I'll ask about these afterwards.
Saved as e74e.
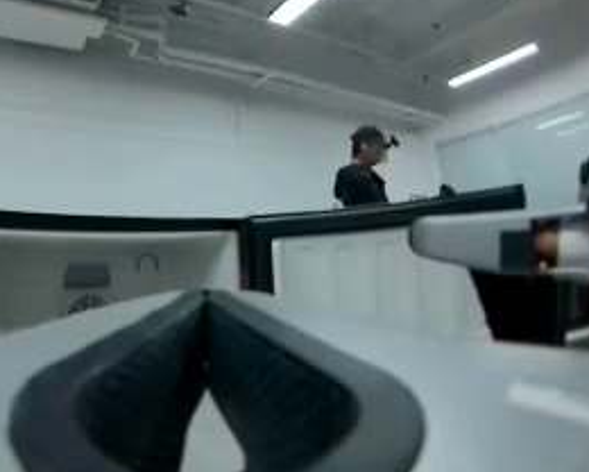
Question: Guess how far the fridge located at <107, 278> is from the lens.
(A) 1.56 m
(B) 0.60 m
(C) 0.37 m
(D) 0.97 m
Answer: B

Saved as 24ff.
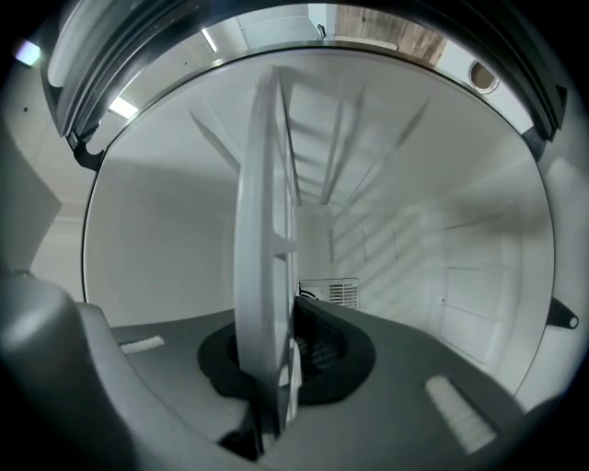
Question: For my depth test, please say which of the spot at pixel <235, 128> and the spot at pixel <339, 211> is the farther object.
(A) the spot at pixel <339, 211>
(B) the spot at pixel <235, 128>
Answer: A

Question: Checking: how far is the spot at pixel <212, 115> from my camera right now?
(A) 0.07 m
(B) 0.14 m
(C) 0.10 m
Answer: A

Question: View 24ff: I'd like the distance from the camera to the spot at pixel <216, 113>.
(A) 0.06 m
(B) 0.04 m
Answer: A

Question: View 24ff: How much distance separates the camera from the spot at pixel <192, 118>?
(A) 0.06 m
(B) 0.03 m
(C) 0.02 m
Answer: A

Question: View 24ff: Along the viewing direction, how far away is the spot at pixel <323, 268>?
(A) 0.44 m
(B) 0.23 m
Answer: B

